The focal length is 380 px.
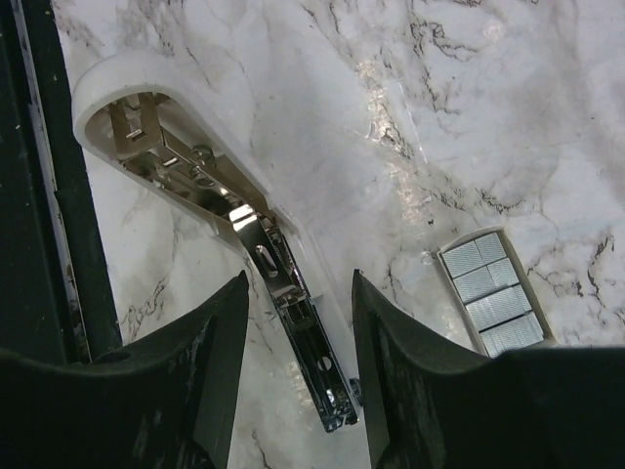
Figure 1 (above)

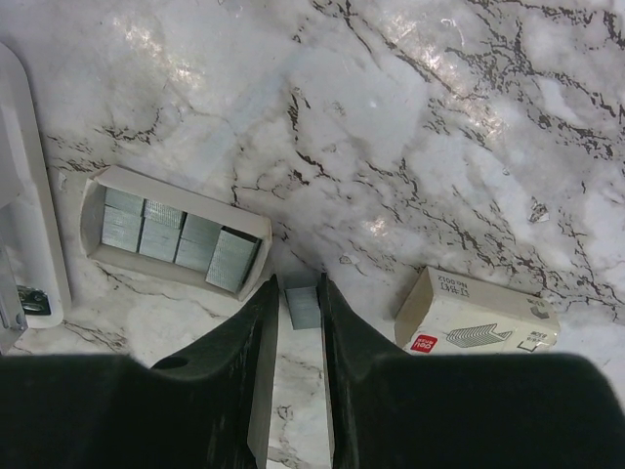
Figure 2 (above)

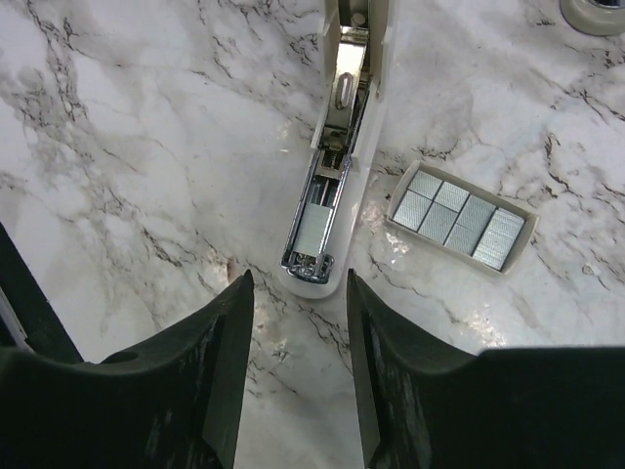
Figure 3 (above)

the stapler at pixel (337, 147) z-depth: 0.16 metres
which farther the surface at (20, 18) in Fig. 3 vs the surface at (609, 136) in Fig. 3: The surface at (20, 18) in Fig. 3
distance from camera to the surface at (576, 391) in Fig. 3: 0.03 metres
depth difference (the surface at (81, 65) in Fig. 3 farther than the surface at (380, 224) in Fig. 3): 0.05 metres
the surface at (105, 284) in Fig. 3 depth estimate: 0.20 metres
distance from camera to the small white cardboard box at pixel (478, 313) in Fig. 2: 0.14 metres
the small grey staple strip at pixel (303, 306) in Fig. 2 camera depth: 0.15 metres
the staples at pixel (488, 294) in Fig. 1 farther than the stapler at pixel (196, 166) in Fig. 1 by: 0.06 metres
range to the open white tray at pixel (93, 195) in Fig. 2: 0.12 metres
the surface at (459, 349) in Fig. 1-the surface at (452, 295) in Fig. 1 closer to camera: The surface at (459, 349) in Fig. 1
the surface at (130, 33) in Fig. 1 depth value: 0.22 metres
